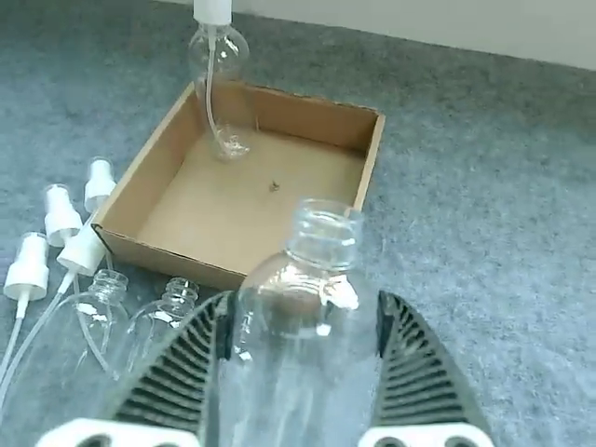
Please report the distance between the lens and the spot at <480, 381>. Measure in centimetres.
24.5 centimetres.

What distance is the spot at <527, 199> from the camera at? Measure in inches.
12.6 inches.

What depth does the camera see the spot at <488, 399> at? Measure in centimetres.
23.9 centimetres.

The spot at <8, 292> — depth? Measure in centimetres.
25.8 centimetres.

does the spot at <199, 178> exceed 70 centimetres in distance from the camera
No.

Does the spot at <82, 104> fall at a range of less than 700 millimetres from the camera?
Yes.

